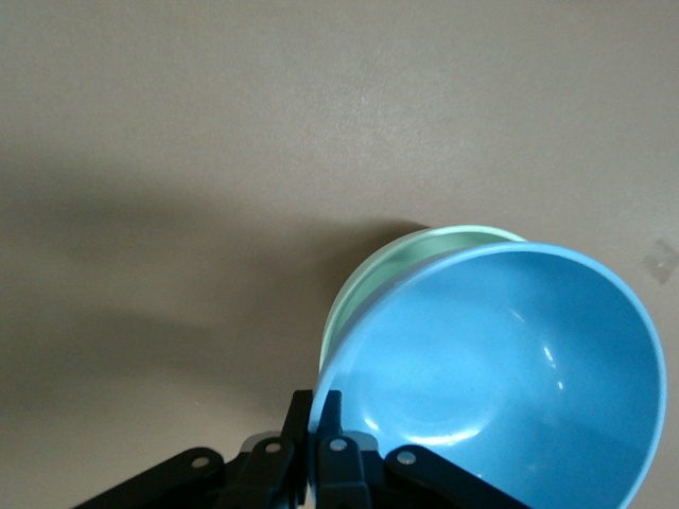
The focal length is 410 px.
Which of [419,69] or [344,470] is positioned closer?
[344,470]

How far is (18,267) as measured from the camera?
0.199 metres

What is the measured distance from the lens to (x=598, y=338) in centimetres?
15.2

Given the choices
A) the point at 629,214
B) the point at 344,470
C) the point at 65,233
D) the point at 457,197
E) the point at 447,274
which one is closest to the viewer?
the point at 344,470

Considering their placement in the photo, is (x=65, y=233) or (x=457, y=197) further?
(x=457, y=197)

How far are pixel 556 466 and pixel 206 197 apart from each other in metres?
0.199

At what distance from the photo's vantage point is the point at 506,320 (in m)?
0.164

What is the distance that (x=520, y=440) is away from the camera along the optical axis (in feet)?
0.565

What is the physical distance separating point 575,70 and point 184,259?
244 millimetres

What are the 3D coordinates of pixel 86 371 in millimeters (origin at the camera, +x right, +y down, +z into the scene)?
(-138, 61, 219)

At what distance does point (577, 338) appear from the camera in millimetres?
158

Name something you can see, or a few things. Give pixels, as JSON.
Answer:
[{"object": "green bowl", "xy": [382, 281]}]

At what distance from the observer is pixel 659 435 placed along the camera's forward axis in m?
0.144

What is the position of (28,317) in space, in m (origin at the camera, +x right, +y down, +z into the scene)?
(-0.159, 0.030, 0.206)

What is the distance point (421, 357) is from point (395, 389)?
0.018 m

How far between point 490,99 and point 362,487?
21.1cm

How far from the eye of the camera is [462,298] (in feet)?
0.527

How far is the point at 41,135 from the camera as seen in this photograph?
0.615 feet
